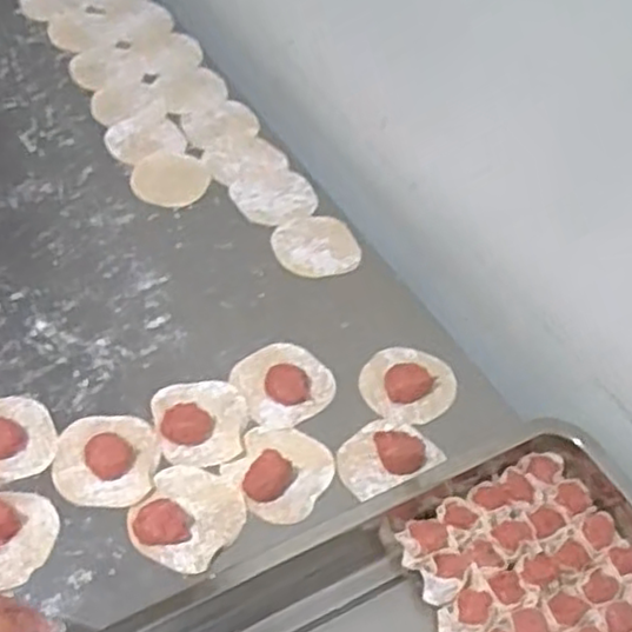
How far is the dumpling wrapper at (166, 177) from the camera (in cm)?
83.5
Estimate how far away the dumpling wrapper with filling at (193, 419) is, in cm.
66.2
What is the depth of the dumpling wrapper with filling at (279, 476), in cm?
64.1
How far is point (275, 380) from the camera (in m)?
0.683
